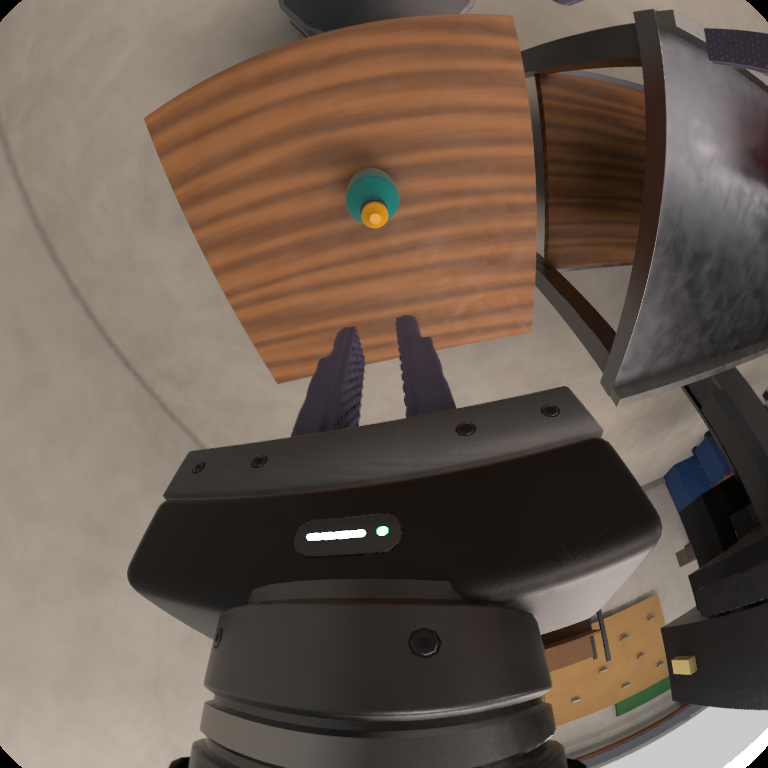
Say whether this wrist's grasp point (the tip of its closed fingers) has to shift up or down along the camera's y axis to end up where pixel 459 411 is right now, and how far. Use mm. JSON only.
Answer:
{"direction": "down", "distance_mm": 32}

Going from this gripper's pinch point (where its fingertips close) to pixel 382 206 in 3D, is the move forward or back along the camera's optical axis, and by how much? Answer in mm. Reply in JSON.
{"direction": "forward", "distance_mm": 125}

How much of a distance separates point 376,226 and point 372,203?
0.027m

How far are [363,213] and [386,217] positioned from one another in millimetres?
26

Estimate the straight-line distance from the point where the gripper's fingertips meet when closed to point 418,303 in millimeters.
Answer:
458

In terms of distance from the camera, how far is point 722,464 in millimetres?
2572

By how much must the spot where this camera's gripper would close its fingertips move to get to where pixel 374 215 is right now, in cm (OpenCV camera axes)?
(-0.8, -15.4, 12.2)

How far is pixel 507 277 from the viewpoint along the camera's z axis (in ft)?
1.897

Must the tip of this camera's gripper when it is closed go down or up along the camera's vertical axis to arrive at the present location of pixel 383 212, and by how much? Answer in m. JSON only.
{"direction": "up", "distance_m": 0.161}

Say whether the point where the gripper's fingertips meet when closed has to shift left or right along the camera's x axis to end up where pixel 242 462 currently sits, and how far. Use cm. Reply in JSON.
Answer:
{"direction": "left", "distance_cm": 3.4}

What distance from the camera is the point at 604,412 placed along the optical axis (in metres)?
2.222

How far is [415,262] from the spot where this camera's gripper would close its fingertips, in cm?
42.2

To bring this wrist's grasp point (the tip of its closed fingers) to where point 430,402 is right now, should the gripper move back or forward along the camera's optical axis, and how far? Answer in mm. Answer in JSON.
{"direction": "back", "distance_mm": 86}

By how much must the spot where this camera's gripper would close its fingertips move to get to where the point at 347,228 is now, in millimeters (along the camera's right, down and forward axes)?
(-60, -240, 314)

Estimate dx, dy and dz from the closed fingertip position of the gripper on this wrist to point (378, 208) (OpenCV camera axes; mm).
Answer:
(-4, -164, 124)

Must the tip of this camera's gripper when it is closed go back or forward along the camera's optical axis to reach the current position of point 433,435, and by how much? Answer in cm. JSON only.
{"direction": "back", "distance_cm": 11.5}

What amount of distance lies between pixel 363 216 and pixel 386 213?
0.083ft

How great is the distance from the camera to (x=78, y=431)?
1.104m

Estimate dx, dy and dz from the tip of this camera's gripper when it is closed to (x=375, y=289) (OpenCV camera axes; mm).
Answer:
(-14, -154, 404)

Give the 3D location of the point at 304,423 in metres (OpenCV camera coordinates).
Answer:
(-0.027, 0.013, 0.103)
